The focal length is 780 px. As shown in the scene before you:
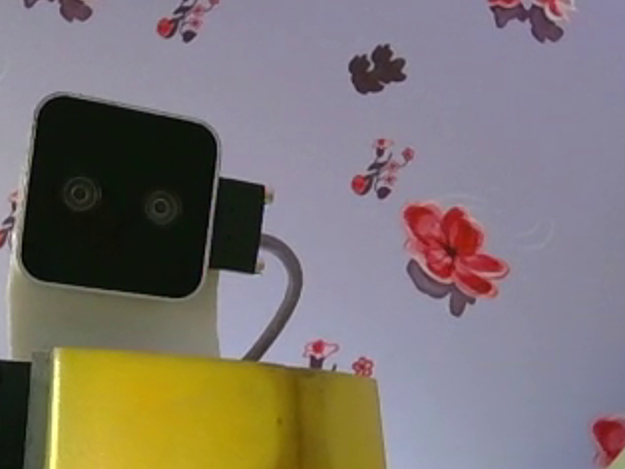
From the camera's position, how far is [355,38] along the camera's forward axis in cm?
79.8

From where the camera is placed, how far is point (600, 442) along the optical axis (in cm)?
75.0

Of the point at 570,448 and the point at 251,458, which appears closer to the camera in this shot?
the point at 251,458

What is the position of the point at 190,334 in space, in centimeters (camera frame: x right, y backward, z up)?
(-2.8, -17.7, -2.3)

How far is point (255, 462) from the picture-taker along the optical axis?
0.08 metres

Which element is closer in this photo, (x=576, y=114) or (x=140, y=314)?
(x=140, y=314)

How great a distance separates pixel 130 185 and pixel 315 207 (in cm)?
59.5

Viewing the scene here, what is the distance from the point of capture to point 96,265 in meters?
0.17

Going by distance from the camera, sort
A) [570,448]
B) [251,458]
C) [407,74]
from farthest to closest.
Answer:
[407,74]
[570,448]
[251,458]

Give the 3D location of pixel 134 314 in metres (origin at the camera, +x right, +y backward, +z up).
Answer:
(-0.041, -0.174, -0.018)

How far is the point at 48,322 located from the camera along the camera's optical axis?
0.17 metres

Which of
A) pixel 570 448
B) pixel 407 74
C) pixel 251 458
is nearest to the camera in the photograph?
pixel 251 458

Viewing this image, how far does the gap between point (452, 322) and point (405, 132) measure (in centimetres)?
19.3

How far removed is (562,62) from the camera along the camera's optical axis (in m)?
0.81

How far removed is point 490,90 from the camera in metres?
0.80

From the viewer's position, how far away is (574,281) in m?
0.78

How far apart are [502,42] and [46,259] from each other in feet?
2.34

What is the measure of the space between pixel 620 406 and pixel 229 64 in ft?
1.66

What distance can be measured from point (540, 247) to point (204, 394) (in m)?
0.73

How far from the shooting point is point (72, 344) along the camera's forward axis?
169mm

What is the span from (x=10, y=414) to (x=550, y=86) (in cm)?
74.2

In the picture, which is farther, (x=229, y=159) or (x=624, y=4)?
(x=624, y=4)

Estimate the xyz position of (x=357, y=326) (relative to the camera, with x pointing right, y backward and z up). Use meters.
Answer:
(0.042, -0.751, -0.090)
